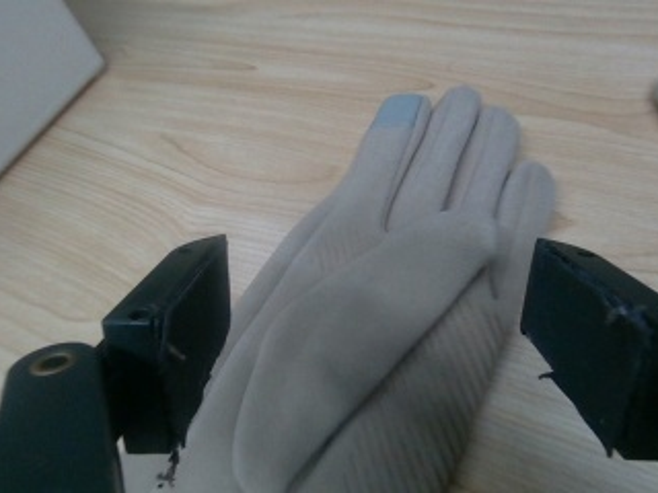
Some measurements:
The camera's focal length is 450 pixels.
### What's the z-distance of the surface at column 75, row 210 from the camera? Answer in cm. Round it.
~21 centimetres

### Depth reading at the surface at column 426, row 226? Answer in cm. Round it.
~14 centimetres

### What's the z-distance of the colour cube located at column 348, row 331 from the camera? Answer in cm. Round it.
colour cube not visible

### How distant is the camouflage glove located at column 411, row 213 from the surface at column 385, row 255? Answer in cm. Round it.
not in this picture

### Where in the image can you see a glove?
column 381, row 339

